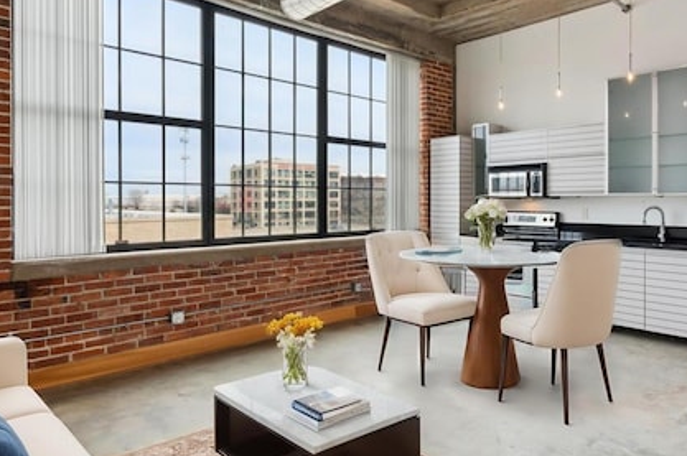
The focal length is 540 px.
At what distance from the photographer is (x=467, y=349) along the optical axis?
3.71 meters

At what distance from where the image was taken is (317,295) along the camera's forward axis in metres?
5.36

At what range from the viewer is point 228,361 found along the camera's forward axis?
4250 mm

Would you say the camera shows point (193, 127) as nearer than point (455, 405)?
No

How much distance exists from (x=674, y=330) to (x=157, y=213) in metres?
4.43

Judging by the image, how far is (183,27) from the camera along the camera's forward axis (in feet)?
14.6

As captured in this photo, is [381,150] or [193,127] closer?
[193,127]

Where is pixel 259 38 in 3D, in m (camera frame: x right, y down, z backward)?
(-0.79, -1.78, -4.98)

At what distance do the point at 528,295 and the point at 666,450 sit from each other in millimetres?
2663

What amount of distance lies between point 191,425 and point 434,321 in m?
1.64

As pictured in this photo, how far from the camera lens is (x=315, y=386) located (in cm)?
243

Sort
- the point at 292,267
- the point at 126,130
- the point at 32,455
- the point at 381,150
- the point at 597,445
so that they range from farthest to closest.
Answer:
the point at 381,150, the point at 292,267, the point at 126,130, the point at 597,445, the point at 32,455

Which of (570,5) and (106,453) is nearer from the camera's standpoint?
(106,453)

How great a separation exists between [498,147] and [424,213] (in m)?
1.18

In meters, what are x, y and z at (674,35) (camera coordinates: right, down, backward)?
(3.08, -1.80, -4.80)

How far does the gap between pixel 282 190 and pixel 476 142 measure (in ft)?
8.29

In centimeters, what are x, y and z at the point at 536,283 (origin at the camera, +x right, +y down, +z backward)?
(190, 55, -525)

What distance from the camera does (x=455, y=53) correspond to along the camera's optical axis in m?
6.72

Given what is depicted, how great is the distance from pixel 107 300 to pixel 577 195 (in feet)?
14.5

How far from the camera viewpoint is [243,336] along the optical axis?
471cm

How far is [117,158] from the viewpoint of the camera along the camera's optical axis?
4.11 metres

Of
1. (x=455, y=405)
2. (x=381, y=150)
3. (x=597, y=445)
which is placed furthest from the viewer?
(x=381, y=150)

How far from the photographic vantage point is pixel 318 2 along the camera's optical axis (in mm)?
4286
